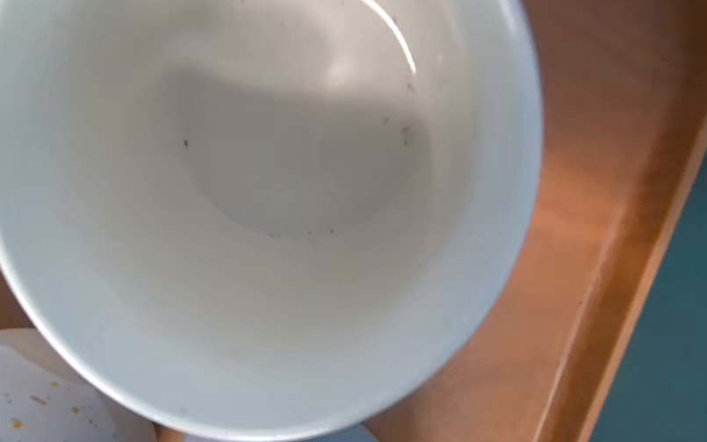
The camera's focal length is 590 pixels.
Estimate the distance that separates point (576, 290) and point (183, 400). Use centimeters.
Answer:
12.4 cm.
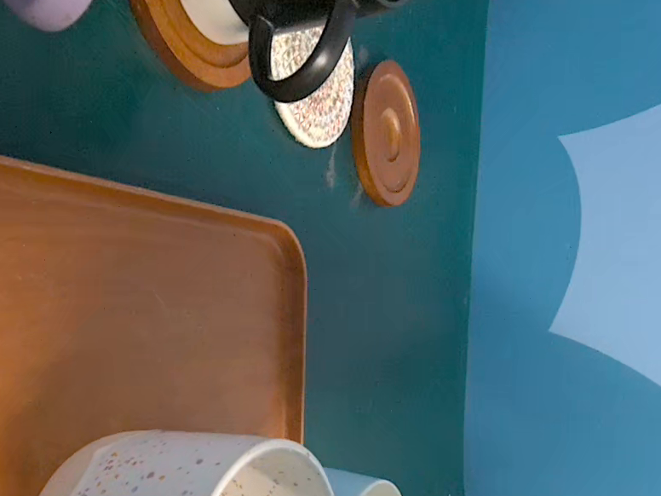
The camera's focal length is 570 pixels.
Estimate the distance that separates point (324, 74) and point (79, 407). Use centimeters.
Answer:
18.2 cm.
